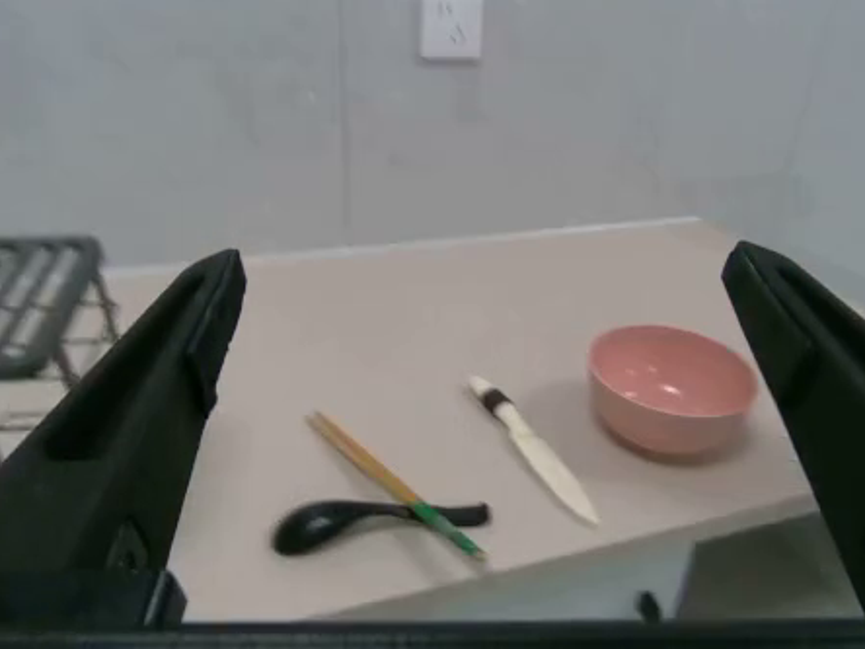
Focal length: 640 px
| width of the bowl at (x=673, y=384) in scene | 144 mm |
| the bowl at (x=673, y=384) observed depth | 631 mm |
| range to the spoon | 467 mm |
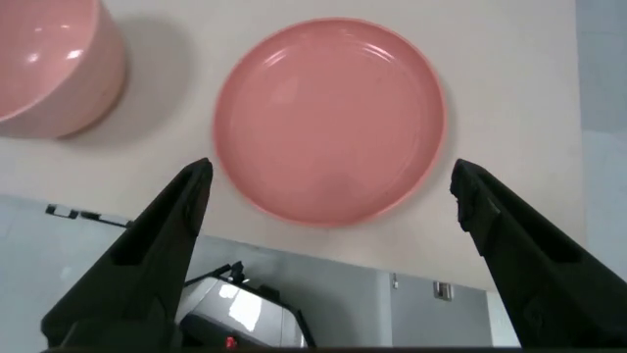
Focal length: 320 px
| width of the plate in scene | 170 mm |
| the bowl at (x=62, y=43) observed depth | 298 mm |
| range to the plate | 263 mm |
